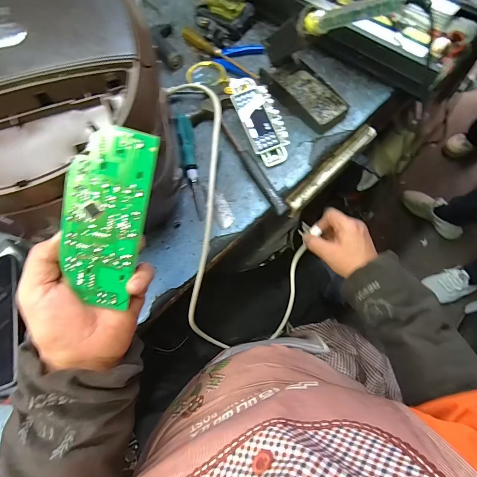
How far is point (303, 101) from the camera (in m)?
0.50
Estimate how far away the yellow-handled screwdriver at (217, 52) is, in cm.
57.0
